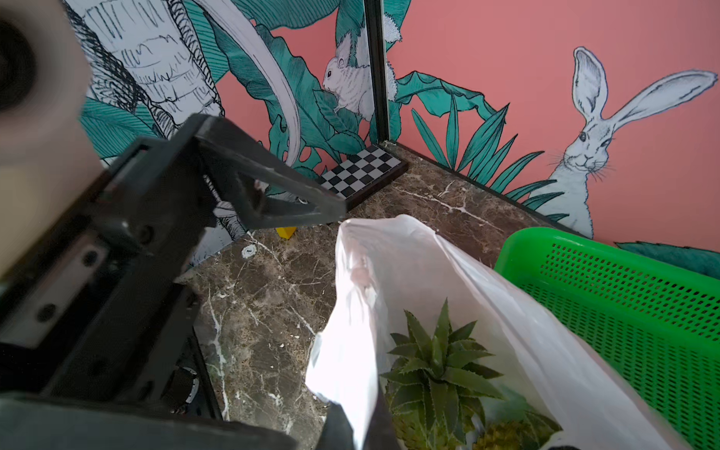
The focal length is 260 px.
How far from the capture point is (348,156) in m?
0.850

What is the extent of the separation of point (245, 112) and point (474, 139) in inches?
21.53

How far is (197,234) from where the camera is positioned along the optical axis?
0.144 meters

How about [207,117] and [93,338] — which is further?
[207,117]

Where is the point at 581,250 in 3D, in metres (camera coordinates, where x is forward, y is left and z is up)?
(0.422, -0.355, -0.039)

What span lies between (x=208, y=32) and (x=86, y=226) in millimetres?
528

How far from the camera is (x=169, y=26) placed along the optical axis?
0.438 m

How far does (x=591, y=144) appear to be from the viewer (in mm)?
475

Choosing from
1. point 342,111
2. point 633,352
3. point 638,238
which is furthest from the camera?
point 342,111

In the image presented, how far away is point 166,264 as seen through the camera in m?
0.122

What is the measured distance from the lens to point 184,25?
44.9 cm

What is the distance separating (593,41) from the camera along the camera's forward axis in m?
0.410

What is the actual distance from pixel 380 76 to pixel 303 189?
0.736m

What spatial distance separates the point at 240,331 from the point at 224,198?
0.444 metres

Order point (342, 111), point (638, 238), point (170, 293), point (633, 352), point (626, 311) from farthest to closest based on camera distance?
point (342, 111) > point (638, 238) > point (626, 311) > point (633, 352) > point (170, 293)

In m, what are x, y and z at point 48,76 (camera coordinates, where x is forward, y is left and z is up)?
(0.065, 0.079, 0.035)

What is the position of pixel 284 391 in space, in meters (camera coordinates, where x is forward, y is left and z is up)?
(0.429, 0.128, -0.264)

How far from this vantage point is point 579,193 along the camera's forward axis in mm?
531

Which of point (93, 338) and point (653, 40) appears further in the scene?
point (653, 40)

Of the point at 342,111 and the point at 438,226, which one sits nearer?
the point at 438,226

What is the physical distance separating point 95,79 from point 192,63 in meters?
0.147

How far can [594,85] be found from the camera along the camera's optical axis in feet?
1.418

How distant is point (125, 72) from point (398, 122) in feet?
2.115
